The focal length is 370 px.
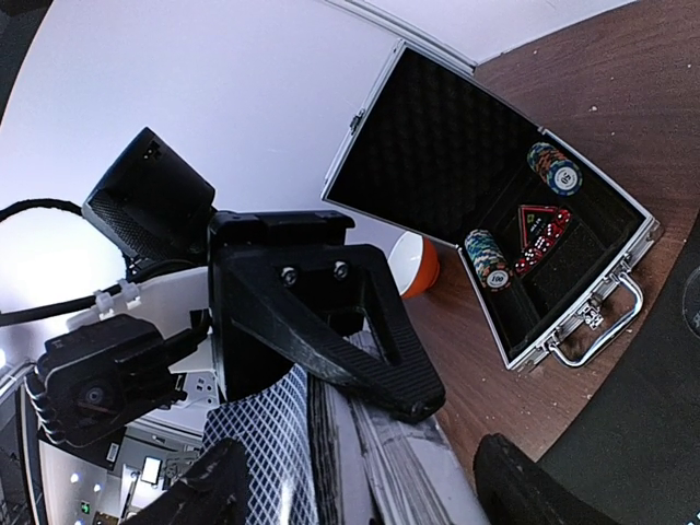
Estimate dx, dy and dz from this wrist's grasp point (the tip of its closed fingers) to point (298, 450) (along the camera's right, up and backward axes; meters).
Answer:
(-0.017, 0.002, 0.000)

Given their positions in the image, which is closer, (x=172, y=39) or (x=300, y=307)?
(x=300, y=307)

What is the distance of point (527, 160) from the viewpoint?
41.6cm

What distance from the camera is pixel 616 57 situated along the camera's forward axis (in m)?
0.335

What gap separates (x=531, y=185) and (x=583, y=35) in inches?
10.21

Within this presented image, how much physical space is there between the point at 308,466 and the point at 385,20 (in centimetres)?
81.6

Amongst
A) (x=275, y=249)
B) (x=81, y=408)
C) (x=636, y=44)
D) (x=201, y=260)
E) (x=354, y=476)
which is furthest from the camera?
(x=636, y=44)

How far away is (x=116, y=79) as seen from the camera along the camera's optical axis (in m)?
0.569

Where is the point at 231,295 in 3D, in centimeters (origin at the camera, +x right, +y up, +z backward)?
(-4.2, -1.2, -12.2)

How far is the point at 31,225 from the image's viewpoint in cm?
57.8

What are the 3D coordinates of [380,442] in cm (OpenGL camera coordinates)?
(0.6, -4.2, -7.9)

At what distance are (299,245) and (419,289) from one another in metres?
0.438

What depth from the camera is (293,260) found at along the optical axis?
0.132m

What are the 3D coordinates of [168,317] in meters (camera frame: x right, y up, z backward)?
(-0.078, -0.024, -0.141)

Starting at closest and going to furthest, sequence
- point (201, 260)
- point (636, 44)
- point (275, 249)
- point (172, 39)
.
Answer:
point (275, 249)
point (201, 260)
point (636, 44)
point (172, 39)

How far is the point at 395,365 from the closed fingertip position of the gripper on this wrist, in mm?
28

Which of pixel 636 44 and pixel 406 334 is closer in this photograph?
pixel 406 334

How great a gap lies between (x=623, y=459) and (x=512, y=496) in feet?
0.841

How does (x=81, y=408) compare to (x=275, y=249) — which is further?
(x=275, y=249)

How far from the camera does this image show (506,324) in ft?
1.271

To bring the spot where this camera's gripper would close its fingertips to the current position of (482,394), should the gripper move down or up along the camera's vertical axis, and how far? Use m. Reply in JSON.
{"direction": "down", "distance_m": 0.106}

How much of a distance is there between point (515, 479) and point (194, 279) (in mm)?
139

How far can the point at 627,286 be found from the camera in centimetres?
25.7

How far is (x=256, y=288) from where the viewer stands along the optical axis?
0.375ft

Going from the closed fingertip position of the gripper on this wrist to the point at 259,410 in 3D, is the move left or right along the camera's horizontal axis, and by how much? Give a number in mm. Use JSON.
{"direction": "left", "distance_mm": 36}

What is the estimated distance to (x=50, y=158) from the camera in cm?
56.1

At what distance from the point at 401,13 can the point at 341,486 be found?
80.8cm
